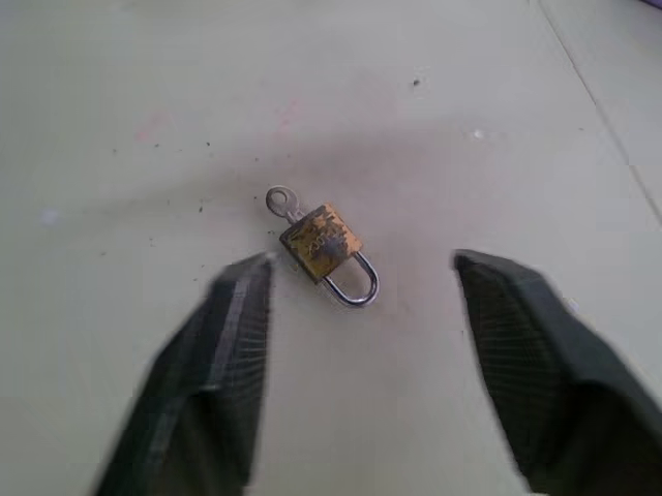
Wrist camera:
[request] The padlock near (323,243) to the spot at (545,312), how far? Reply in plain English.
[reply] The vector from the padlock near (323,243) to the spot at (545,312) has a length of 9.0 cm.
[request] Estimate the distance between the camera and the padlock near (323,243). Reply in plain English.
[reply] In camera coordinates, the padlock near (323,243) has a depth of 14.8 cm.
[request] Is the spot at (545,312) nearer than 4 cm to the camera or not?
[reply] no
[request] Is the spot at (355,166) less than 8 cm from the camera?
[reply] no
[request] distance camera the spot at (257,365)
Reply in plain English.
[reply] The range from the camera to the spot at (257,365) is 7.7 cm.
